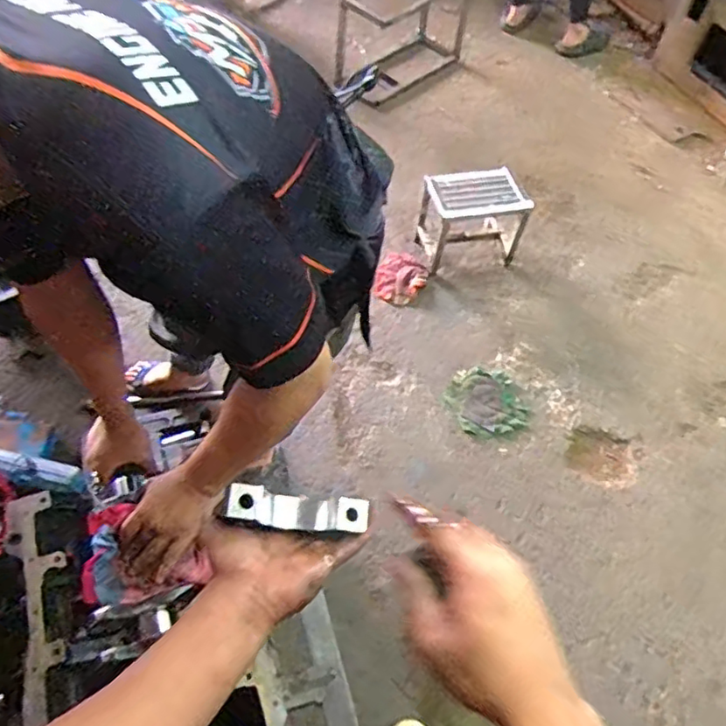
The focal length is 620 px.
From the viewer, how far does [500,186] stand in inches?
77.47

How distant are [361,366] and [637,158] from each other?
157.7cm

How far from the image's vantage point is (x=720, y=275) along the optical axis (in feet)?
7.197

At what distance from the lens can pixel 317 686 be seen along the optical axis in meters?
1.044

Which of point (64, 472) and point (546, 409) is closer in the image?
point (64, 472)

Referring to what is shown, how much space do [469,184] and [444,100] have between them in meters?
0.912

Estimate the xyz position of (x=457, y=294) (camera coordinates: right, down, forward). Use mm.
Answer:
(327, -239, 2149)

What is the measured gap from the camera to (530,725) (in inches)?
13.06

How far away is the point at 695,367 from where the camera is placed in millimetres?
1911

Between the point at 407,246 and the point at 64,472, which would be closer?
the point at 64,472

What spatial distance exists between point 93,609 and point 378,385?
1.090m

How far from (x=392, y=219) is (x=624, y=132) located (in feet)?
3.870

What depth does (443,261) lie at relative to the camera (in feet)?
6.734

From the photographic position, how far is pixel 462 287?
2.145 meters

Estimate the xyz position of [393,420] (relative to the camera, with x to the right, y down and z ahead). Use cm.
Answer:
(8.4, 16.0, 172.8)

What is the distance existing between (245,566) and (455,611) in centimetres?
18.5

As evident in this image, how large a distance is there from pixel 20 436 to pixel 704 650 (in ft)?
5.768

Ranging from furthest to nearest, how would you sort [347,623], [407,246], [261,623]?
[407,246]
[347,623]
[261,623]

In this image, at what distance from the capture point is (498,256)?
6.751 feet

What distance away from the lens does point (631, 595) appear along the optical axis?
1.509m

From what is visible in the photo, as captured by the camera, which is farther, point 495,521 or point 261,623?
point 495,521

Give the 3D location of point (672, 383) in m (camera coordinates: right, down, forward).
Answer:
(0.937, 0.062, 1.871)

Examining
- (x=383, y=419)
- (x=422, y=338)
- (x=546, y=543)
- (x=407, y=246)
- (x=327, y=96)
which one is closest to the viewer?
(x=327, y=96)
